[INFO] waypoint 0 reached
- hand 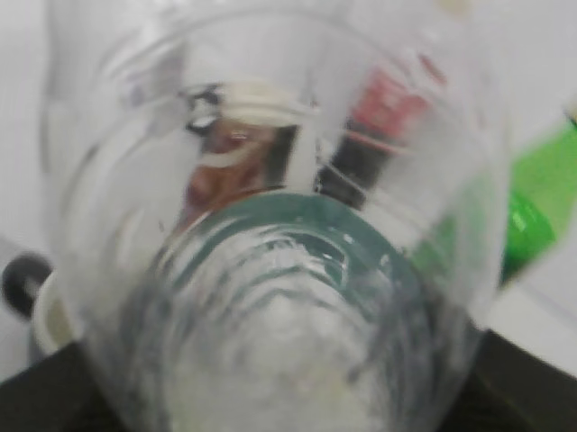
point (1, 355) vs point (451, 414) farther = point (1, 355)
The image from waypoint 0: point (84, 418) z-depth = 58 millimetres
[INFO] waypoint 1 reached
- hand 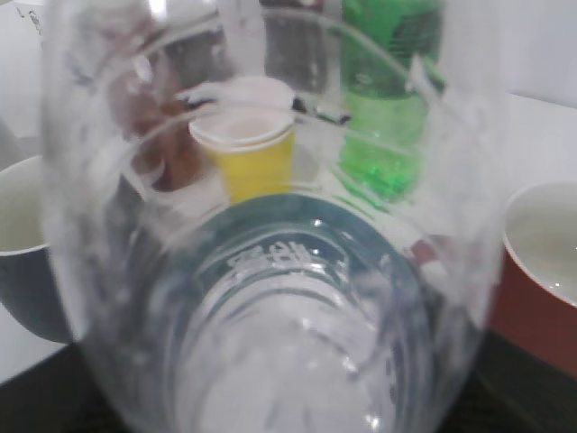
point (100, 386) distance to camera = 67 millimetres
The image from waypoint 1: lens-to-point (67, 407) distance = 60 millimetres
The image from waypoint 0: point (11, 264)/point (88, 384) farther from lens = point (11, 264)
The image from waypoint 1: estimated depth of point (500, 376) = 67 millimetres
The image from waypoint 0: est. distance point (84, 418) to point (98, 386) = 9 millimetres
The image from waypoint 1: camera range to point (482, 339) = 80 millimetres
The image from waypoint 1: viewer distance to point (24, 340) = 234 millimetres
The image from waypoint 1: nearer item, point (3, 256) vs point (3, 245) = point (3, 256)
